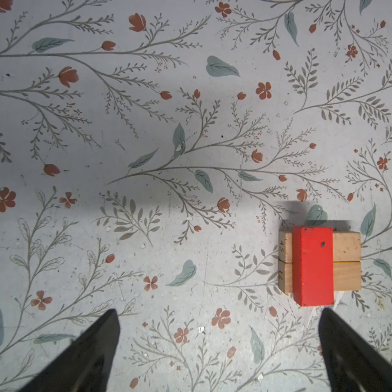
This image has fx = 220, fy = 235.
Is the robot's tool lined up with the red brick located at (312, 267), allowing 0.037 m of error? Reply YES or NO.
NO
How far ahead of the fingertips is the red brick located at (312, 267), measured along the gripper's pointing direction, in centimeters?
7.4 cm
